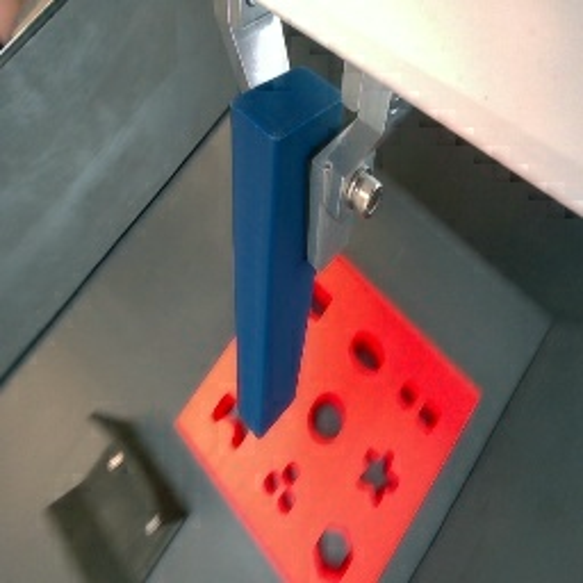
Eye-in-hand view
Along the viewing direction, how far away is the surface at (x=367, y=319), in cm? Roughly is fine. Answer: around 39 cm
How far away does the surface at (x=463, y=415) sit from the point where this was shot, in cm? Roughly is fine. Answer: around 36 cm
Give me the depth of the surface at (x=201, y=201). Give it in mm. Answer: around 522 mm
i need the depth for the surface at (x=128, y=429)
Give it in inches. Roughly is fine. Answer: around 17 in
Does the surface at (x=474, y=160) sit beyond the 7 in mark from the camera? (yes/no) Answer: yes
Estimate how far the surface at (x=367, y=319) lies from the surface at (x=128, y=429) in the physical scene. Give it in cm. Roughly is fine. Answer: around 30 cm
